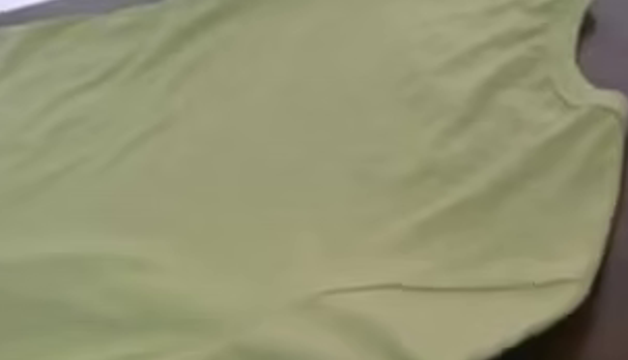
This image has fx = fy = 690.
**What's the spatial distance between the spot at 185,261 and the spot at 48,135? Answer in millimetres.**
approx. 229 mm

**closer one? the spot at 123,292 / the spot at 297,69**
the spot at 123,292

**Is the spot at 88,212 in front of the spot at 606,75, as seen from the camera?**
no

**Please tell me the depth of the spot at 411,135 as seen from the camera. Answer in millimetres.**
approx. 418 mm

